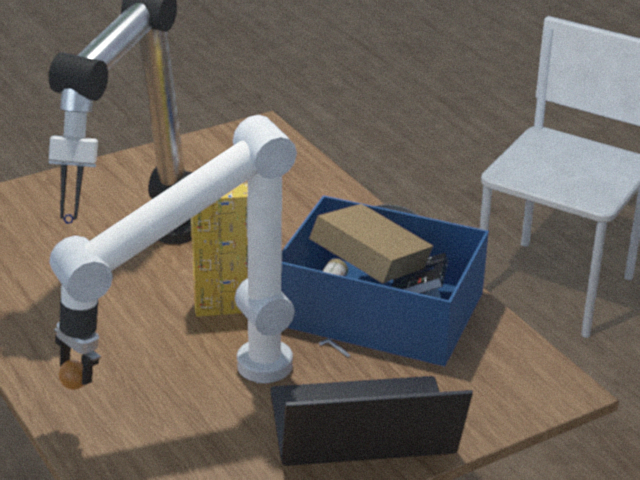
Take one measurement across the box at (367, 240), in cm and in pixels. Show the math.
Physical size ≈ 24.0 cm
Edges: (323, 214), (416, 269)
Size in pixels = √((416 - 323)² + (269 - 214)²) = 108 px
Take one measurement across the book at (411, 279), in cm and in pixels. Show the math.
Physical size ≈ 12.8 cm
Edges: (391, 286), (446, 268)
Size in pixels = √((446 - 391)² + (286 - 268)²) = 58 px
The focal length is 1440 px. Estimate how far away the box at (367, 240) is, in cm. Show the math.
Depth = focal length × physical size / size in pixels = 1440 × 24.0 / 108 = 320.0 cm
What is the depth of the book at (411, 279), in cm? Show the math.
Depth = focal length × physical size / size in pixels = 1440 × 12.8 / 58 = 317.8 cm
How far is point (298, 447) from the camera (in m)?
2.782
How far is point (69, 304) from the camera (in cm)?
273.8
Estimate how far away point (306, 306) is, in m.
3.162
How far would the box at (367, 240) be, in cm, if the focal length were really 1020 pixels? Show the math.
Depth = focal length × physical size / size in pixels = 1020 × 24.0 / 108 = 226.7 cm
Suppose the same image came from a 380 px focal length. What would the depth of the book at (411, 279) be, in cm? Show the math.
Depth = focal length × physical size / size in pixels = 380 × 12.8 / 58 = 83.9 cm
